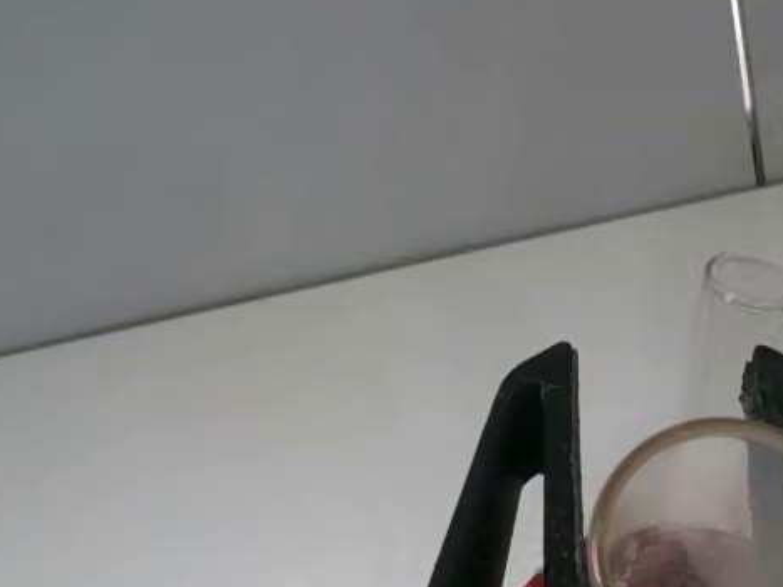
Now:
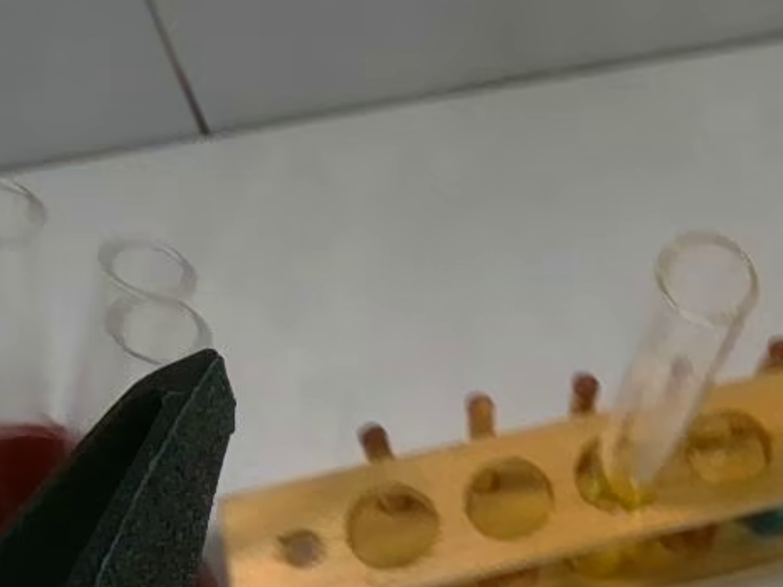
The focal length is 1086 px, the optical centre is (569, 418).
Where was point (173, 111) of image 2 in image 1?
[728, 165]
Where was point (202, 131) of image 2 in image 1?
[757, 181]
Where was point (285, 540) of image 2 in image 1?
out of view
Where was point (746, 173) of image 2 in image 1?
out of view
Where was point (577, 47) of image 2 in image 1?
out of view
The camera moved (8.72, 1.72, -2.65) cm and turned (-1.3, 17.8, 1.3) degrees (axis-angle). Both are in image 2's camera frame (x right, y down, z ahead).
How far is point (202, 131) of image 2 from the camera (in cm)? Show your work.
In image 1: (757, 181)
Lens distortion: small
With the camera's turn undone = (757, 181) rotated by (1.3, -17.8, -1.3) degrees = (411, 156)
Parallax in x = 411 - 202 = 209 px
Pixels from centre = 411 - 569 = -158 px
Depth = (focal length * move right - pixels from centre * move ahead) / parallax = (1086 * 8.72 - (-158) * (-2.65)) / 209 = (9469.92 - 418.7) / 209 = 9051.22 / 209 = 43.3 cm
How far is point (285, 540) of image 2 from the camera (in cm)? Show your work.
In image 1: out of view, so can't triangulate
Depth by eye: about 26.9 cm
